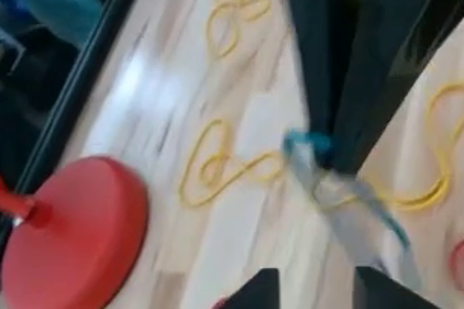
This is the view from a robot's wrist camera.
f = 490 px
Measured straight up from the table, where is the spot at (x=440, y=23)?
Its height is 136 millimeters.

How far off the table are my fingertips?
The tips are 144 millimeters up.

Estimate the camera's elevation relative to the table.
The camera is at 239 millimeters.

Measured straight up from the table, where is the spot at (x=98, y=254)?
It's 26 millimeters up.

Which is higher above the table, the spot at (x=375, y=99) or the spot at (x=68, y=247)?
The spot at (x=375, y=99) is higher.

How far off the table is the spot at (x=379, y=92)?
Its height is 142 millimeters.

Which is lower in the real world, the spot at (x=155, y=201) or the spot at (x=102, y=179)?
The spot at (x=155, y=201) is lower.

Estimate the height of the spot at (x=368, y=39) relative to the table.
Its height is 152 millimeters.

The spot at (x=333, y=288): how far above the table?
It's 0 millimeters up.

